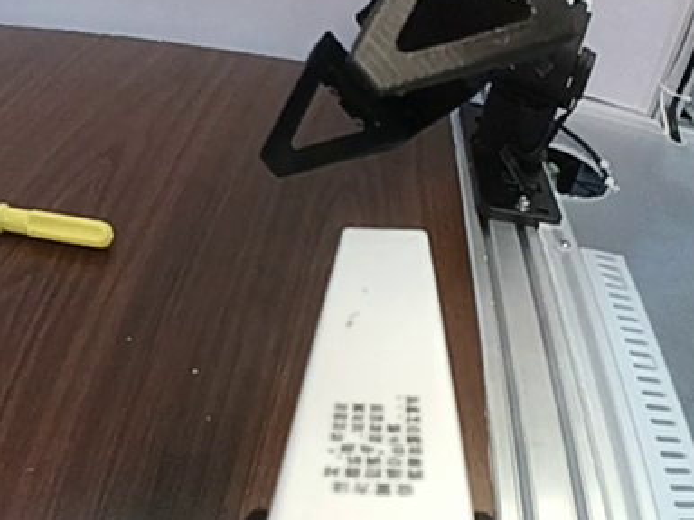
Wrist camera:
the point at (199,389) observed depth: 29.5 cm
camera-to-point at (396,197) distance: 45.7 cm
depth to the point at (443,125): 57.2 cm
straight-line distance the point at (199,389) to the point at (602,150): 48.4 cm
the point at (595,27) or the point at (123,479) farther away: The point at (595,27)
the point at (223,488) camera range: 25.5 cm
